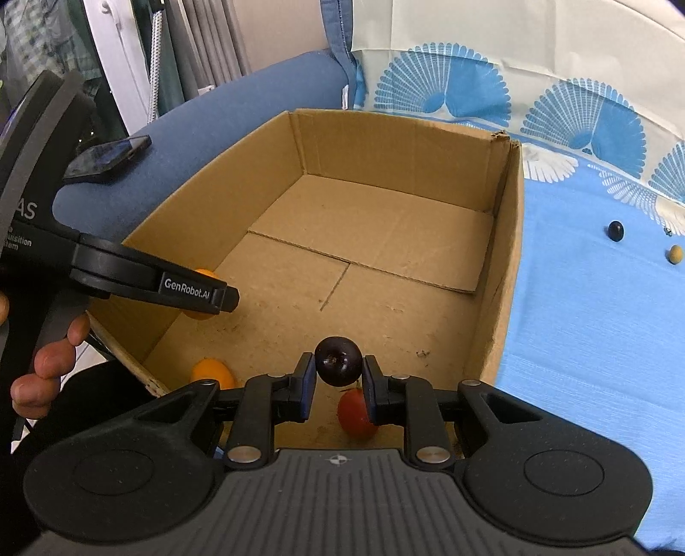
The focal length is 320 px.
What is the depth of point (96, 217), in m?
0.246
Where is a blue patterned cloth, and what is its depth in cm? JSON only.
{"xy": [600, 342], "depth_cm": 24.3}
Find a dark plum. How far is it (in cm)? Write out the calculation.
Pixel: (337, 360)
Edges: (337, 336), (341, 387)
Size in pixels = √((341 - 337)² + (387 - 336)²) = 51 px
Real size ≈ 2.2 cm
Distance = focal length × real size / size in pixels = 320 × 2.2 / 51 = 13.8 cm
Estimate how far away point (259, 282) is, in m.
0.317
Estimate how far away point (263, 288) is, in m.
0.313
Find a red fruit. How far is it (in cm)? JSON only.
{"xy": [353, 413], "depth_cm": 20.2}
